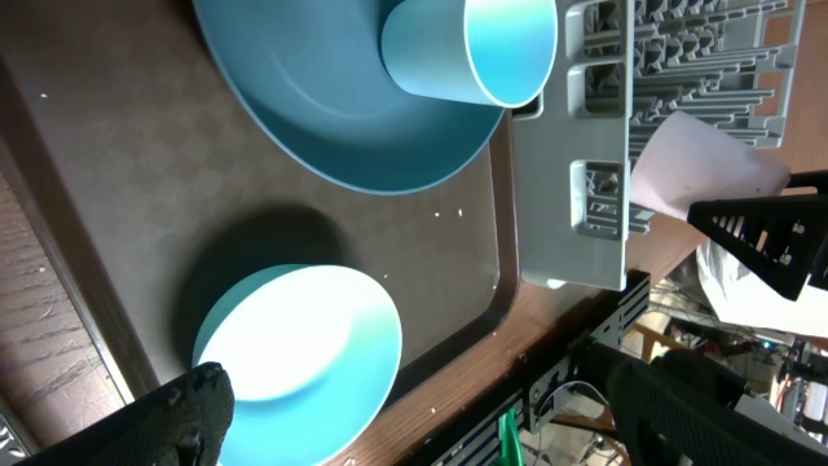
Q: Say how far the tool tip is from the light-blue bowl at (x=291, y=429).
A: Roughly 195 millimeters.
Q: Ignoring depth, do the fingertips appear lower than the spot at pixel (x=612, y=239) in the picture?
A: Yes.
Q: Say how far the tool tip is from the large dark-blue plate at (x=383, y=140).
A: Roughly 201 millimeters.
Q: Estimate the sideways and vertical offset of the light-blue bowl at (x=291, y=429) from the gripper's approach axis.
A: Left 76 millimeters, down 146 millimeters.
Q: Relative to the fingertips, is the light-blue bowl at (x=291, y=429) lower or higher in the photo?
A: Lower.
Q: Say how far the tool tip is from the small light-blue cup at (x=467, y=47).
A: Roughly 159 millimeters.
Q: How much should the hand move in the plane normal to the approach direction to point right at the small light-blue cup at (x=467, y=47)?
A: Right 24 millimeters, up 64 millimeters.
